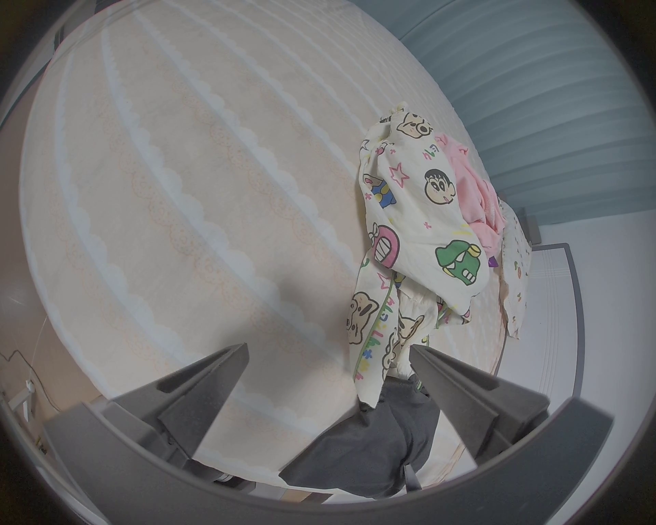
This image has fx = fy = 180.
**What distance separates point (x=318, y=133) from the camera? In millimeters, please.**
approximately 170 mm

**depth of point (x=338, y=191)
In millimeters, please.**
approximately 176 mm

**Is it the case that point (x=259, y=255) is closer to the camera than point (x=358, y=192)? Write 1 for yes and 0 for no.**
1

